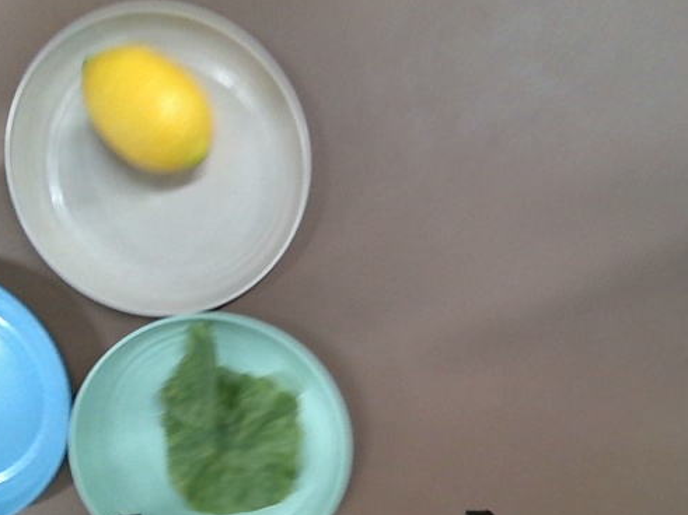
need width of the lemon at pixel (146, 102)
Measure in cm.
7.0 centimetres, roughly.

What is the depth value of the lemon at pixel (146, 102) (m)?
That's 0.318 metres.

